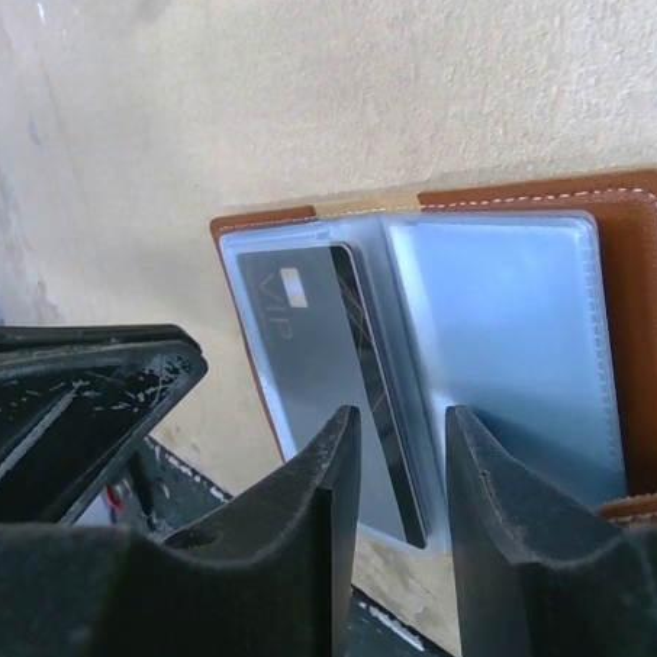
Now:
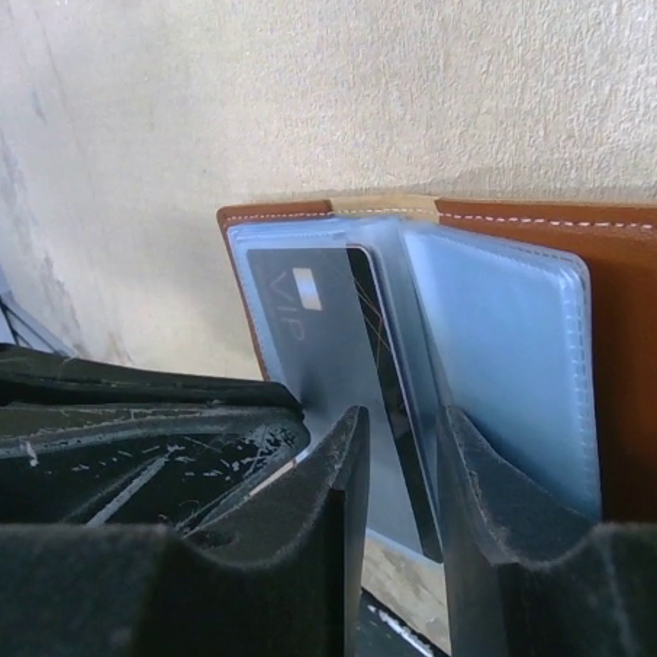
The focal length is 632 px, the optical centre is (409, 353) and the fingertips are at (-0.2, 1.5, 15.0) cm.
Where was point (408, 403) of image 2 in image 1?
[390, 388]
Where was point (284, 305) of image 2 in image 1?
[273, 305]
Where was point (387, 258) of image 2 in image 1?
[370, 253]
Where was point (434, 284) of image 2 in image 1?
[421, 271]
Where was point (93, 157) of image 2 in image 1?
[89, 179]
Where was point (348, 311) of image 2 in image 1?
[332, 306]
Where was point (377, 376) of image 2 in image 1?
[359, 367]
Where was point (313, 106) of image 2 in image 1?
[298, 119]
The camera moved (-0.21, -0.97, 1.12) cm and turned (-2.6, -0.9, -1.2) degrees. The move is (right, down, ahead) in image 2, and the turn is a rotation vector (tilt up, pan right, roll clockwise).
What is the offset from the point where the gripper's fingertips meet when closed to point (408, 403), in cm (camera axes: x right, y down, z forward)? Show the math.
Same point in image 1: (390, 388)
Lens distortion: small
Without the rotation = (390, 388) rotated by (2.6, 0.9, 1.2) degrees = (400, 359)
Disparity in y = 359 - 403 = -44 px
Pixels from centre = 359 - 353 = 6 px
Depth = (focal length · move down - pixels from centre · move ahead) / disparity = (632 · (-0.97) - 6 · 1.12) / (-44) = (-613.04 - 6.72) / (-44) = -619.76 / (-44) = 14.1 cm
Right of the camera = (x - centre x) · depth / focal length = (408 - 409) · 14.1 / 632 = 0.0 cm
Down from the camera = (y - centre y) · depth / focal length = (403 - 353) · 14.1 / 632 = 1.1 cm
From the fingertips = (right, down, depth) - fingertips = (0.0, 1.1, 14.1) - (-0.2, 1.5, 15.0) = (0.2, -0.4, -0.9) cm
Would closing now pinch that exact spot? yes
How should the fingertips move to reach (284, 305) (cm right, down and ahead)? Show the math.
Same point in image 1: (273, 305)
Lens distortion: small
Without the rotation = (273, 305) rotated by (2.6, 0.9, 1.2) degrees = (284, 273)
Disparity in y = 273 - 305 = -32 px
Pixels from centre = 273 - 353 = -80 px
Depth = (focal length · move down - pixels from centre · move ahead) / disparity = (632 · (-0.97) - (-80) · 1.12) / (-32) = (-613.04 - (-89.6)) / (-32) = -523.44 / (-32) = 16.4 cm
Right of the camera = (x - centre x) · depth / focal length = (284 - 409) · 16.4 / 632 = -3.2 cm
Down from the camera = (y - centre y) · depth / focal length = (305 - 353) · 16.4 / 632 = -1.2 cm
From the fingertips = (right, down, depth) - fingertips = (-3.2, -1.2, 16.4) - (-0.2, 1.5, 15.0) = (-3.0, -2.7, 1.4) cm
Would closing now pinch that exact spot? no
